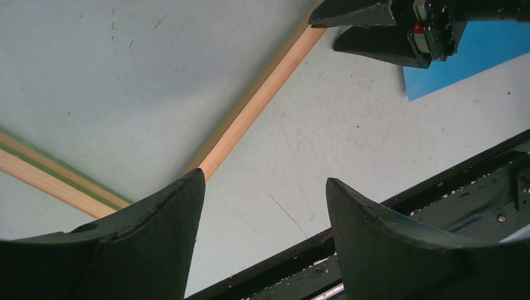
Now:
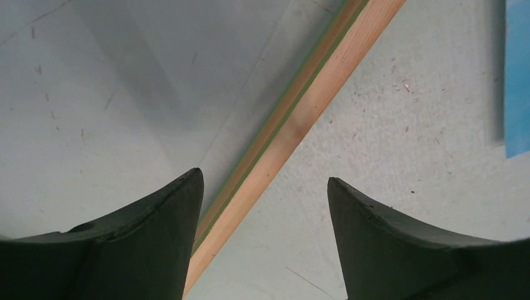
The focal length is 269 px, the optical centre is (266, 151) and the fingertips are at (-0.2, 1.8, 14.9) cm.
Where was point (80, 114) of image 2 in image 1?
[134, 29]
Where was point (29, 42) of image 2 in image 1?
out of view
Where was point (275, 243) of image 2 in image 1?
[261, 166]
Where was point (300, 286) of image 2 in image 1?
[279, 217]
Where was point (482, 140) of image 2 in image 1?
[394, 90]
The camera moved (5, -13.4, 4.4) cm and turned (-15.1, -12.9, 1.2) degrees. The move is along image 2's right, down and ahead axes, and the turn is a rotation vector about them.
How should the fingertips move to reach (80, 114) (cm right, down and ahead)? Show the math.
Match in image 1: (134, 29)
Lens distortion: small
Without the rotation = (134, 29) rotated by (15.1, 12.9, -1.2) degrees = (184, -51)
Parallax in y = -51 - 114 = -165 px
Pixels from centre = -51 - 151 = -202 px
Depth = (focal length × move down - pixels from centre × move ahead) / parallax = (269 × (-13.4) - (-202) × 4.4) / (-165) = (-3604.6 - (-888.8)) / (-165) = -2715.8 / (-165) = 16.5 cm
Right of the camera = (x - centre x) × depth / focal length = (80 - 266) × 16.5 / 269 = -11.4 cm
Down from the camera = (y - centre y) × depth / focal length = (114 - 151) × 16.5 / 269 = -2.3 cm
From the fingertips = (right, down, depth) - fingertips = (-11.4, -2.3, 16.5) - (-0.2, 1.8, 14.9) = (-11.2, -4.1, 1.6) cm
Between the fingers? no
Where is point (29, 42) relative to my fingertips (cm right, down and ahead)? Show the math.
Match in image 1: out of view, so can't triangulate
Depth by eye ≈ 14.3 cm
Right of the camera = (x - centre x) × depth / focal length = (29 - 266) × 14.3 / 269 = -12.6 cm
Down from the camera = (y - centre y) × depth / focal length = (42 - 151) × 14.3 / 269 = -5.8 cm
From the fingertips = (right, down, depth) - fingertips = (-12.6, -5.8, 14.3) - (-0.2, 1.8, 14.9) = (-12.4, -7.6, -0.6) cm
Between the fingers? no
